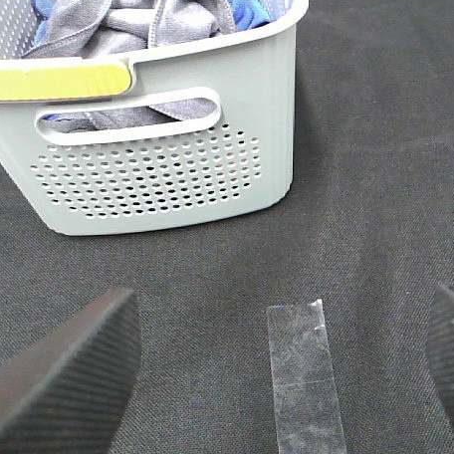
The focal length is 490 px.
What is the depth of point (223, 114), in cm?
34.7
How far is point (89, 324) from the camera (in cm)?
9.6
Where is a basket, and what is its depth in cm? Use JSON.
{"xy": [219, 165], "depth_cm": 38.5}
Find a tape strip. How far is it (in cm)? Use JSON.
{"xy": [306, 396], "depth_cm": 34.6}
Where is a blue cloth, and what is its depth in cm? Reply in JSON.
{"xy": [250, 13], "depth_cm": 53.9}
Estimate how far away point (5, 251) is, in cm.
43.1
